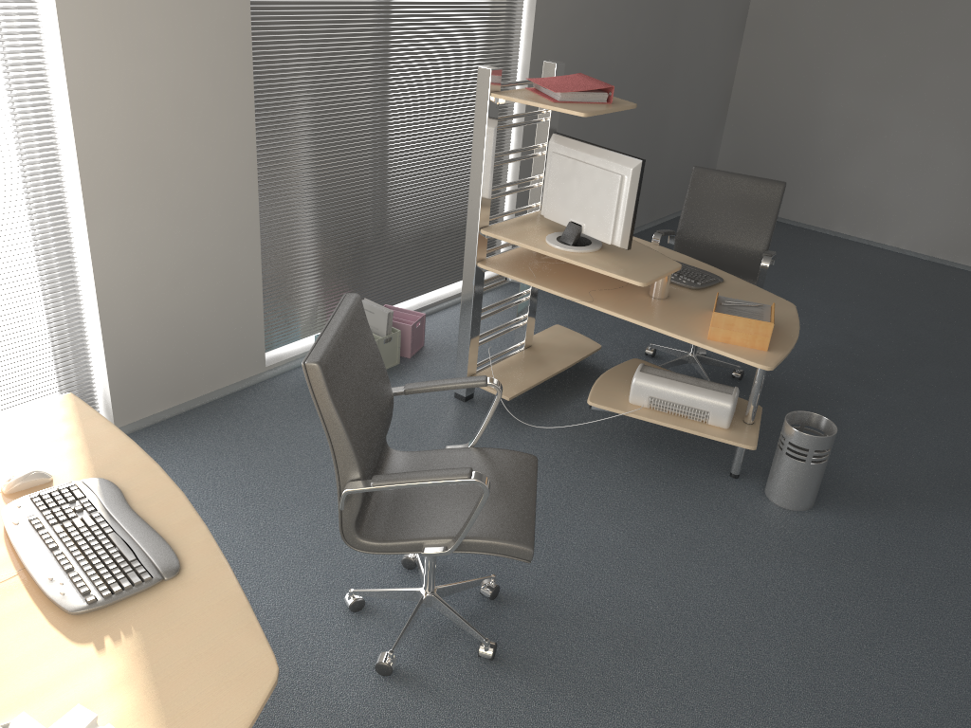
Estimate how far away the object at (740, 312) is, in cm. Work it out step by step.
Endpoints: (714, 307), (773, 319)
True size ≈ 23.8 cm
Size in the image = sqrt((773 - 714)^2 + (319 - 307)^2) = 60 px
Focal length ≈ 840 px
Distance from the camera = focal length * true size / size in the image = 840 * 23.8 / 60 = 333.2 cm
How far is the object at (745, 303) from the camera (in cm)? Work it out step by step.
Endpoints: (721, 302), (764, 304)
True size ≈ 17.5 cm
Size in the image = sqrt((764 - 721)^2 + (304 - 302)^2) = 43 px
Distance from the camera = focal length * true size / size in the image = 840 * 17.5 / 43 = 341.9 cm
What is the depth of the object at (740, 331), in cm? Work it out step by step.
Endpoints: (710, 322), (772, 334)
True size ≈ 24.8 cm
Size in the image = sqrt((772 - 710)^2 + (334 - 322)^2) = 63 px
Distance from the camera = focal length * true size / size in the image = 840 * 24.8 / 63 = 330.7 cm
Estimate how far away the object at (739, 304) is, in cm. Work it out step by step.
Endpoints: (720, 303), (757, 304)
True size ≈ 14.9 cm
Size in the image = sqrt((757 - 720)^2 + (304 - 303)^2) = 37 px
Distance from the camera = focal length * true size / size in the image = 840 * 14.9 / 37 = 338.3 cm
